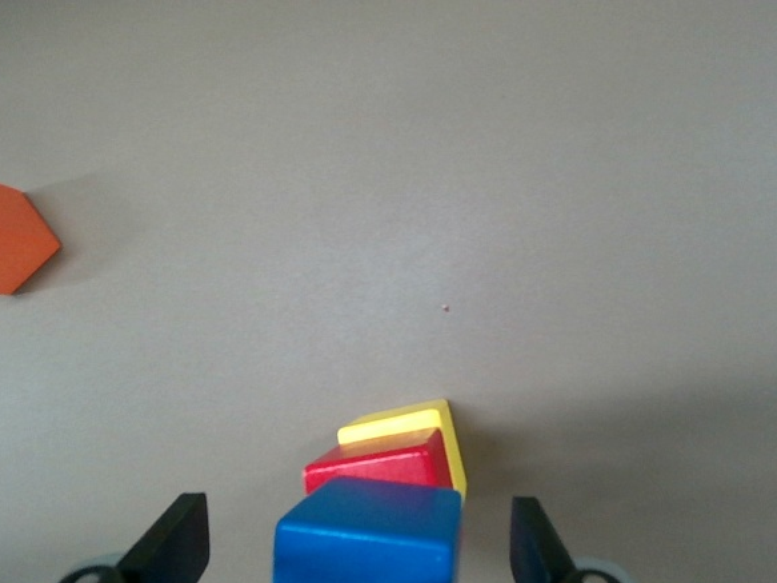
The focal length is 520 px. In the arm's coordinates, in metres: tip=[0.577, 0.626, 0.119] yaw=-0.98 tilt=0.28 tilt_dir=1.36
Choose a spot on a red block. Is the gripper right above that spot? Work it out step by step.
Red block: at (412, 456)
Spot straight below the gripper: (365, 510)
Error right in the image ≈ 0.011 m
Error up in the image ≈ 0.012 m
Image right, in the arm's axes = (cos(yaw), sin(yaw)) = (cos(-0.98), sin(-0.98)) = (0.557, -0.830)
Image up, in the arm's axes = (-sin(yaw), cos(yaw)) = (0.830, 0.557)
Move = error right × image right + error up × image up = 0.011 × (0.557, -0.830) + 0.012 × (0.830, 0.557) = (0.016, -0.002) m
Goal = tip + move = (0.577, 0.626) + (0.016, -0.002) = (0.593, 0.624) m
Length of the move = √(0.016² + (-0.002)²) = 0.016 m
Lined up (within 0.02 m)? 0.016 < 0.02, so yes
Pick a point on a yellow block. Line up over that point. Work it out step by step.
Yellow block: at (429, 414)
Spot straight below the gripper: (365, 510)
Error right in the image ≈ 0.009 m
Error up in the image ≈ 0.023 m
Image right, in the arm's axes = (cos(yaw), sin(yaw)) = (cos(-0.98), sin(-0.98)) = (0.557, -0.830)
Image up, in the arm's axes = (-sin(yaw), cos(yaw)) = (0.830, 0.557)
Move = error right × image right + error up × image up = 0.009 × (0.557, -0.830) + 0.023 × (0.830, 0.557) = (0.024, 0.005) m
Goal = tip + move = (0.577, 0.626) + (0.024, 0.005) = (0.601, 0.631) m
Length of the move = √(0.024² + 0.005²) = 0.025 m
Already lined up (within 0.02 m)? 0.025 ≥ 0.02, so no
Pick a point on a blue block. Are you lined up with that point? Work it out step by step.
Blue block: at (364, 547)
Spot straight below the gripper: (365, 510)
Error right in the image ≈ 0.007 m
Error up in the image ≈ -0.001 m
Image right, in the arm's axes = (cos(yaw), sin(yaw)) = (cos(-0.98), sin(-0.98)) = (0.557, -0.830)
Image up, in the arm's axes = (-sin(yaw), cos(yaw)) = (0.830, 0.557)
Move = error right × image right + error up × image up = 0.007 × (0.557, -0.830) + (-0.001) × (0.830, 0.557) = (0.003, -0.006) m
Goal = tip + move = (0.577, 0.626) + (0.003, -0.006) = (0.580, 0.620) m
Length of the move = √(0.003² + (-0.006)²) = 0.007 m
Lined up (within 0.02 m)? 0.007 < 0.02, so yes
